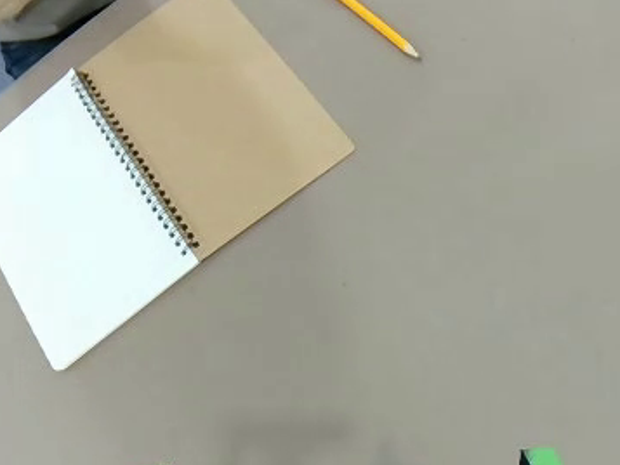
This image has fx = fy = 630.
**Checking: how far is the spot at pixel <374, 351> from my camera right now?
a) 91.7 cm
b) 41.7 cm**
b)

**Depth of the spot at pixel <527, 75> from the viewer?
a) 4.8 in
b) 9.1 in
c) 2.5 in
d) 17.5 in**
d)

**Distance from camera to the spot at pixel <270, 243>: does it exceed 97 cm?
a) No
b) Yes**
a)

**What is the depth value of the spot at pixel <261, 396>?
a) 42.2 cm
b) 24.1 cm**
a)

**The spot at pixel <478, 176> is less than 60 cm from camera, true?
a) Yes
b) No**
a)

